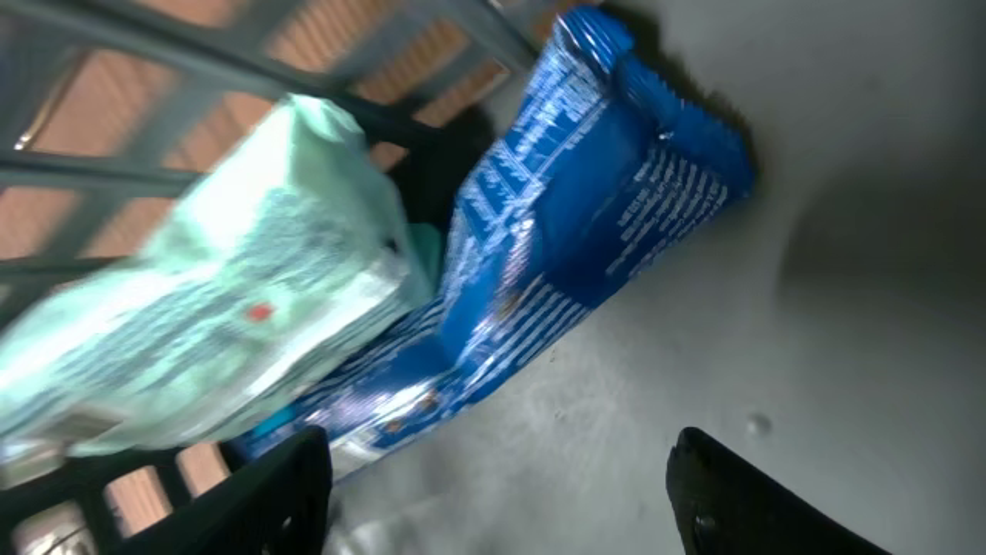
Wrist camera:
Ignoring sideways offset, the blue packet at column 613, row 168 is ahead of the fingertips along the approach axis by 42 millimetres.
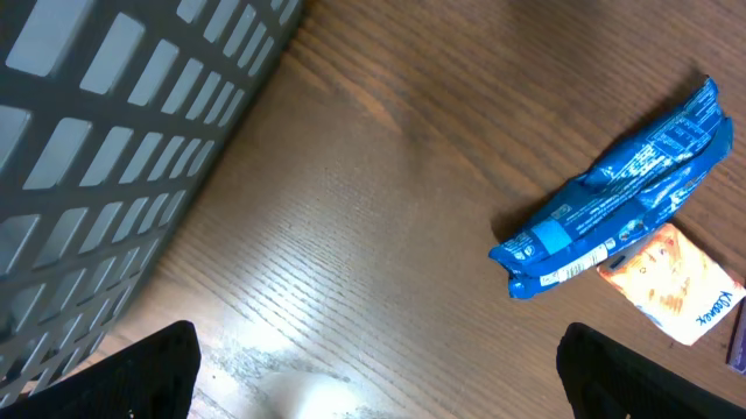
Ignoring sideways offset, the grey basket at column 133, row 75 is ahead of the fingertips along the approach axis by 69 millimetres.
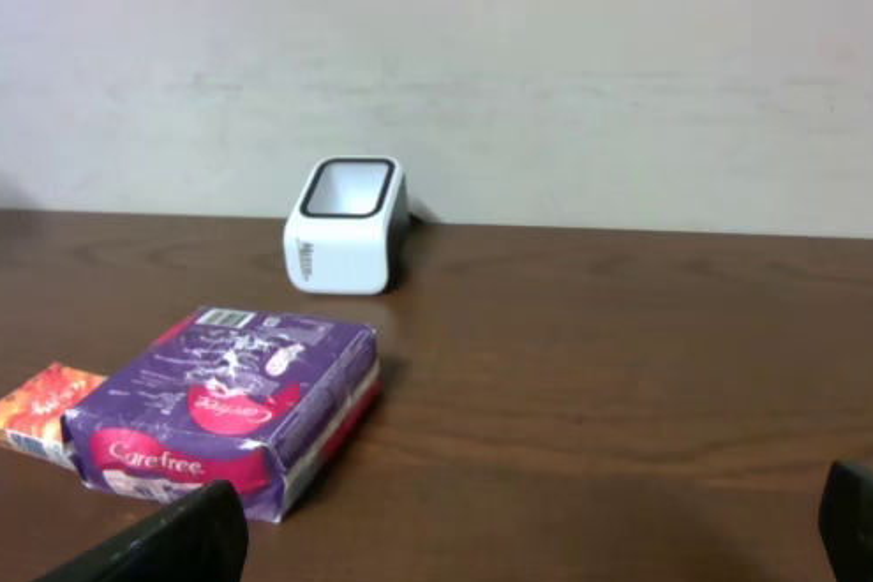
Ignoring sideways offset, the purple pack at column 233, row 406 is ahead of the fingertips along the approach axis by 164 millimetres.
